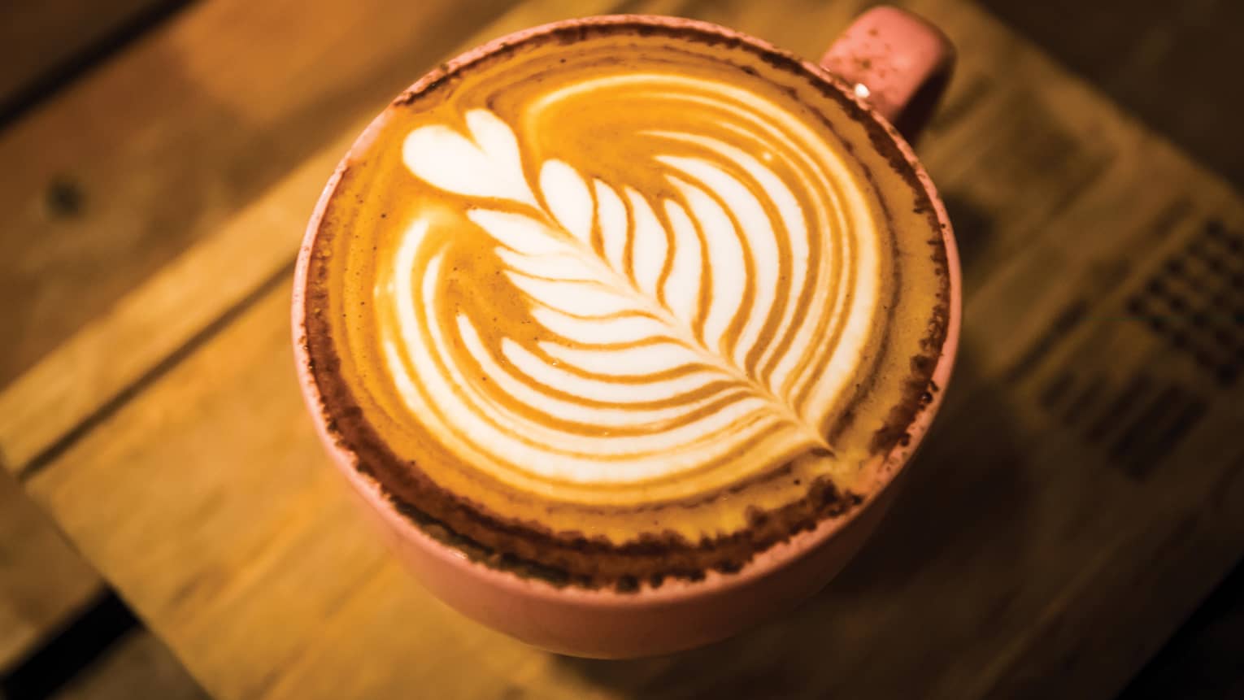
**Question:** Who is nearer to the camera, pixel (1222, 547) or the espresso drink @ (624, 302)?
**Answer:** the espresso drink @ (624, 302)

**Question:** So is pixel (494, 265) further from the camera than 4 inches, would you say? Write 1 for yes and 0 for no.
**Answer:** 1

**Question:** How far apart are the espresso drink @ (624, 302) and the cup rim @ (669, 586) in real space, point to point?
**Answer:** about 4.6 centimeters

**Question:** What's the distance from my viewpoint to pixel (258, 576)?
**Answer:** about 24.8 centimeters

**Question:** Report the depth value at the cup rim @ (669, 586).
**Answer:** about 18.5 centimeters

